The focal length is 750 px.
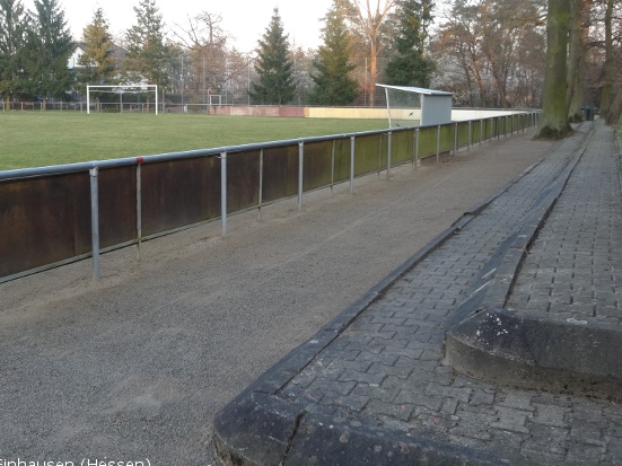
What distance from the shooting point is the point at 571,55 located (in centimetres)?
4503

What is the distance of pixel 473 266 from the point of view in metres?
8.28

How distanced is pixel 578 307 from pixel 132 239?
4589 millimetres

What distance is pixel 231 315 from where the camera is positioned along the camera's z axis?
21.3 ft

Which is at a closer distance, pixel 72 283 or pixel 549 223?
pixel 72 283

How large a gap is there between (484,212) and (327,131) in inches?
982

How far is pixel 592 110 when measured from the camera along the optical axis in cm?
7474

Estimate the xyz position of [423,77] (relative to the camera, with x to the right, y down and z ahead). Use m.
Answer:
(11.33, -15.75, 76.60)

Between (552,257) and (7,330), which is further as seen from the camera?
(552,257)

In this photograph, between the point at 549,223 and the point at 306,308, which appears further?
the point at 549,223

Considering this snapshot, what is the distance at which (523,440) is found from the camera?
3.85 m

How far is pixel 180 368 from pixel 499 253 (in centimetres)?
429

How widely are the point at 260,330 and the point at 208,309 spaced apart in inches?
30.1

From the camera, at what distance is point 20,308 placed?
21.4 feet

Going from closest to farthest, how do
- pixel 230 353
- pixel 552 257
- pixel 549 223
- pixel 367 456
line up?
pixel 367 456, pixel 230 353, pixel 552 257, pixel 549 223

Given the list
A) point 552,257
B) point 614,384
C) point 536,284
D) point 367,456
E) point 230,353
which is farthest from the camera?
point 552,257

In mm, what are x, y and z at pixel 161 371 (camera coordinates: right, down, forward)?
(-1013, 944, 5049)

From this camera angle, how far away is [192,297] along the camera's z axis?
23.2 ft

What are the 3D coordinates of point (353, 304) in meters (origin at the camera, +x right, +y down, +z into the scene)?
(0.36, 0.60, 6.45)

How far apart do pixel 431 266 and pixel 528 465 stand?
4.89 meters

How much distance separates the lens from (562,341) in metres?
4.58

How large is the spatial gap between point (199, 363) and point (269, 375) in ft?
2.83

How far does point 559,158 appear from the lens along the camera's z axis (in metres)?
23.9
